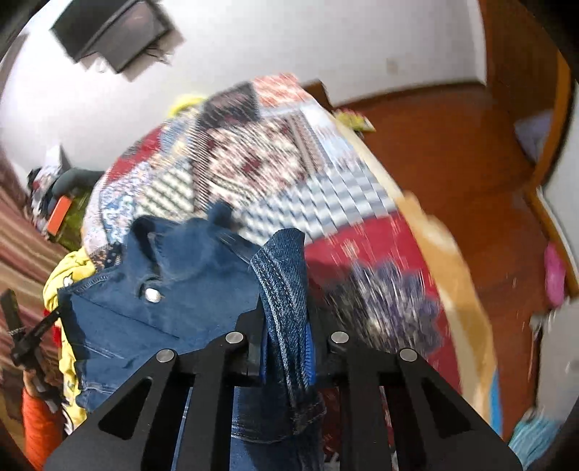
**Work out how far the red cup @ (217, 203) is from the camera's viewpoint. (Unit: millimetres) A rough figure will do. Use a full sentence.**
I can't tell, because I don't see any red cup.

